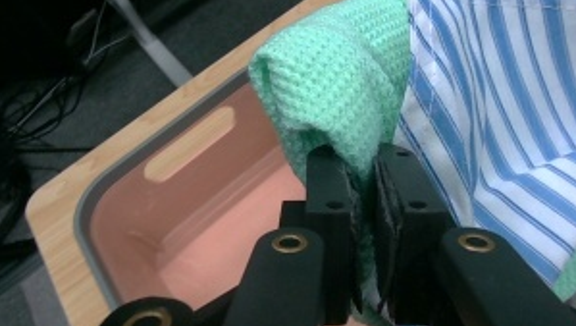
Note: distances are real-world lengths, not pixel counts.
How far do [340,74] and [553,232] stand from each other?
65mm

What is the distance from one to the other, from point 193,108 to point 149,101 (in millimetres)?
1342

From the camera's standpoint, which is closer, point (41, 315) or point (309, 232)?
point (309, 232)

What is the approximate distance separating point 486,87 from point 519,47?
0.015 meters

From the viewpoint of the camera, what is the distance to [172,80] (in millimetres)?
1592

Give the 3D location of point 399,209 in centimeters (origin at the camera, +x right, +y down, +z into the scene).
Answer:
(2.1, 0.9, 7.7)

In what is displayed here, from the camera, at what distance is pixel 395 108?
107mm

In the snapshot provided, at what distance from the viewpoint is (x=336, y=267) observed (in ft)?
0.266

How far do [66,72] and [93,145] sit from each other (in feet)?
0.947

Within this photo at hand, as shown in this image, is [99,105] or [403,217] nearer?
[403,217]

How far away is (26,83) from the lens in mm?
1842

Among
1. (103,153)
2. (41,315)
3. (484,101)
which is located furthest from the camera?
(41,315)

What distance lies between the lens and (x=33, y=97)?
1779 millimetres

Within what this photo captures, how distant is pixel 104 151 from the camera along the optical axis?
0.460m

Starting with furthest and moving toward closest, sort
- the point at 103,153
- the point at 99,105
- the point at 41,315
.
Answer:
the point at 99,105
the point at 41,315
the point at 103,153

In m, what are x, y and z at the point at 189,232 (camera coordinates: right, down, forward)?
(-0.082, 0.059, 0.361)

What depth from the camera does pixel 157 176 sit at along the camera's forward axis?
33.1 centimetres

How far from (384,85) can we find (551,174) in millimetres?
52

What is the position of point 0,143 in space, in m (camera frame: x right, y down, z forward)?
(-0.964, -0.062, 1.510)

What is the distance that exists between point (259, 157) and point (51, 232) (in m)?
0.216

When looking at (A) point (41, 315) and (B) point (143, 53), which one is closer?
(A) point (41, 315)

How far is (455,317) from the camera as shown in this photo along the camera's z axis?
0.225 feet

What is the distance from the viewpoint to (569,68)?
4.67 inches
